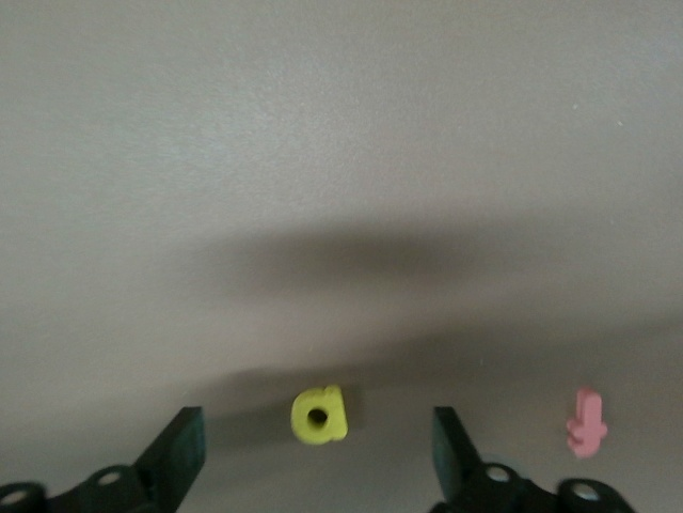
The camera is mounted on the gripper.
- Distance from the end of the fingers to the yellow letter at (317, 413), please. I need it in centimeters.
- 3.7 centimeters
